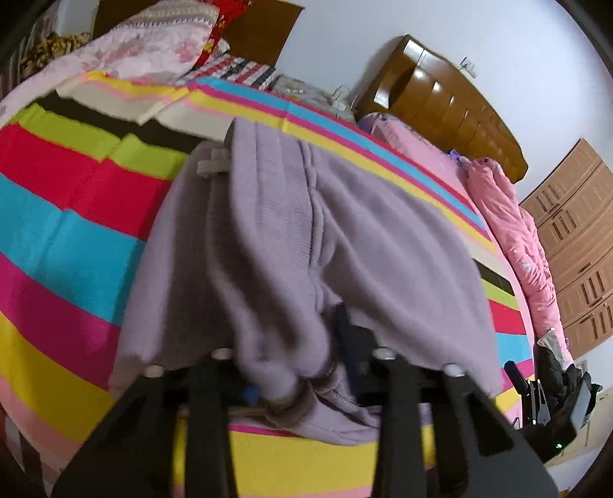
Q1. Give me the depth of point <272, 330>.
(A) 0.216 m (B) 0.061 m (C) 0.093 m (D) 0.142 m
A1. C

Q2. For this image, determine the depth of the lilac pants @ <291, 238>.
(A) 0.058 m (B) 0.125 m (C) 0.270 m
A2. B

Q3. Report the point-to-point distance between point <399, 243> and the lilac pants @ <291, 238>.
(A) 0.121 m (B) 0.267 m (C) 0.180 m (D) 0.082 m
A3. D

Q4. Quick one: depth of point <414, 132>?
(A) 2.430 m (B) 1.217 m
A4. B

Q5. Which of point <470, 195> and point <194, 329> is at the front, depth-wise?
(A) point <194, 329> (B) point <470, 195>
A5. A

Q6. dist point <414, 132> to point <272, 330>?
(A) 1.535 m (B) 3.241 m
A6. A

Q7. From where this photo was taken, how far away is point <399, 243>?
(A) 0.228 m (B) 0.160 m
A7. B

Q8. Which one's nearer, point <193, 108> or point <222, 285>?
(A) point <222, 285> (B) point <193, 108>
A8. A

